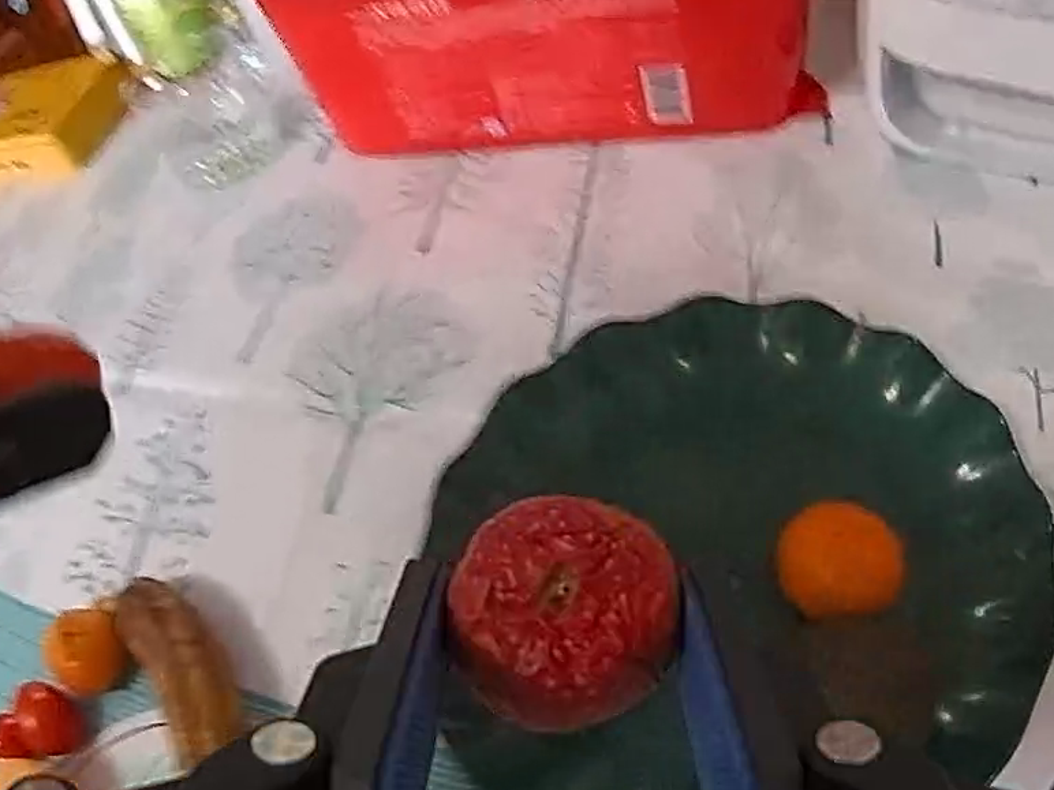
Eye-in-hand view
Q1. Which side should I shove the brown banana from, right or left, so it slides out of the frame across the closer side edge?
A1. Right

Q2. If the wrinkled dark red fruit seen at (563, 609) and the brown banana were packed into a tray keeping their left-to-right order from the photo, which end would the wrinkled dark red fruit seen at (563, 609) go in, right or left?
A2. Right

Q3. A laser rangefinder at the camera fires one pulse that strikes both the small tomato seen at (34, 721) and the wrinkled dark red fruit seen at (563, 609). Does the reflection off the small tomato seen at (34, 721) come back later?
A3. Yes

Q4. If you rotated the image a full 360 degrees, which side of the small tomato seen at (34, 721) would the wrinkled dark red fruit seen at (563, 609) be on, right or left?
A4. Right

